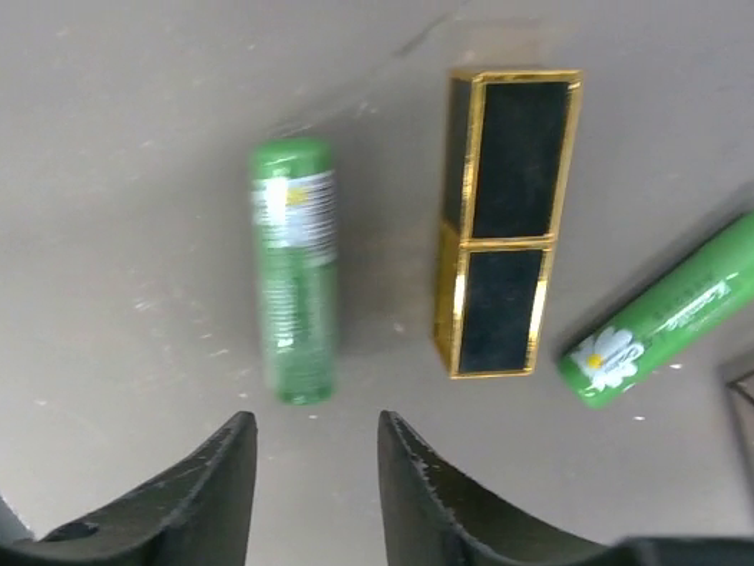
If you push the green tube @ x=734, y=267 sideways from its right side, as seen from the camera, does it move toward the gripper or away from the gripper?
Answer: toward the gripper
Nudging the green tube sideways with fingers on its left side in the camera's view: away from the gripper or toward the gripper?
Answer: away from the gripper
